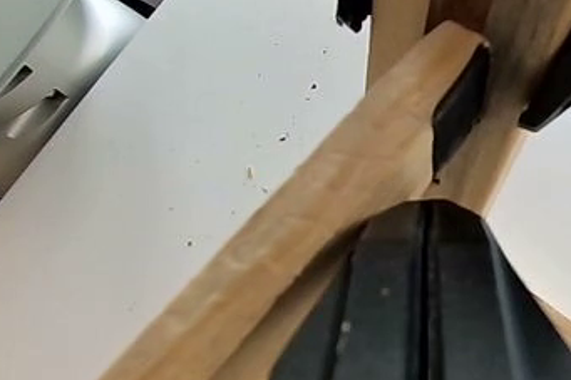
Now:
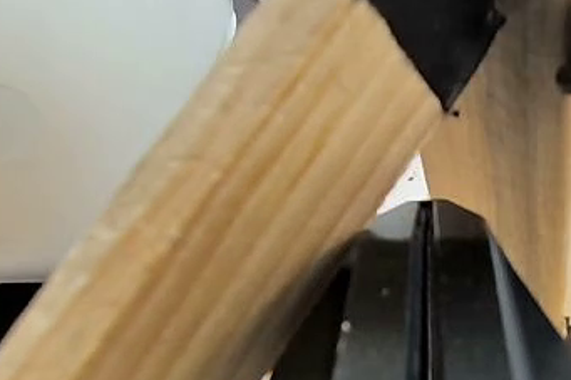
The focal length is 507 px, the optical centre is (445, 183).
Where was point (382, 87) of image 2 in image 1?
moved
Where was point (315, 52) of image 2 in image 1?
moved
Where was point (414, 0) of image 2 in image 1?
moved
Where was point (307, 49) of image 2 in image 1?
moved
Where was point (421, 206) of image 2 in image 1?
on the gripper
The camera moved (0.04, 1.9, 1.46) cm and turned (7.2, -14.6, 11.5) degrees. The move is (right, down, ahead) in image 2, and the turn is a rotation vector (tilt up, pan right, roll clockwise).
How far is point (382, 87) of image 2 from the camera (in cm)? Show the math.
Match in image 1: it moved, so can't triangulate
Estimated depth ≈ 7.1 cm
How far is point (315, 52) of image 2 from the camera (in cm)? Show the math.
Match in image 1: it moved, so can't triangulate
Estimated depth ≈ 6.2 cm
